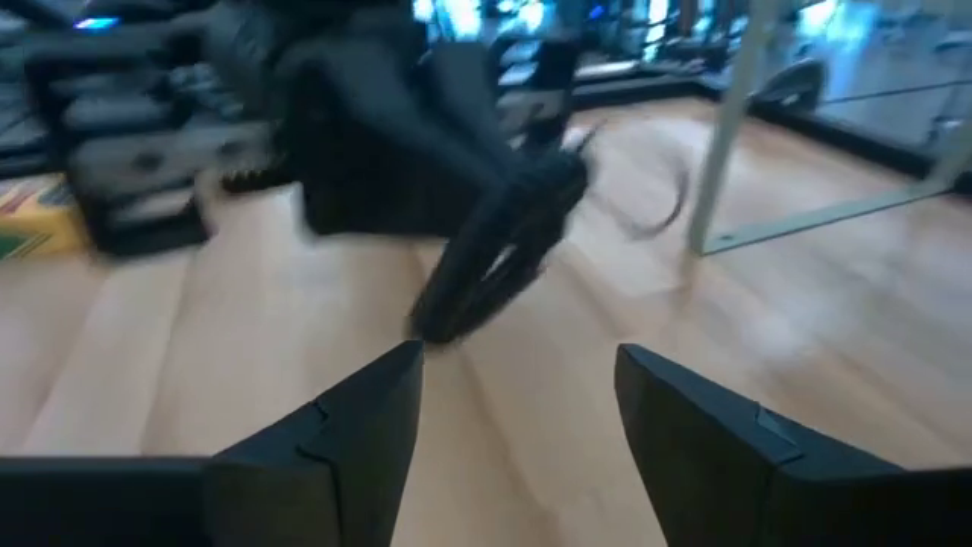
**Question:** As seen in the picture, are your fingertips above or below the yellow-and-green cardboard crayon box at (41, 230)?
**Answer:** below

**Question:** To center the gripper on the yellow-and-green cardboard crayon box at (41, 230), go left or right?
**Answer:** left

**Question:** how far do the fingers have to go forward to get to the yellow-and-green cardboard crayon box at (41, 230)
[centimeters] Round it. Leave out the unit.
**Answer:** 21

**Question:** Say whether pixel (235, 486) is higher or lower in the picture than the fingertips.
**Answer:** lower

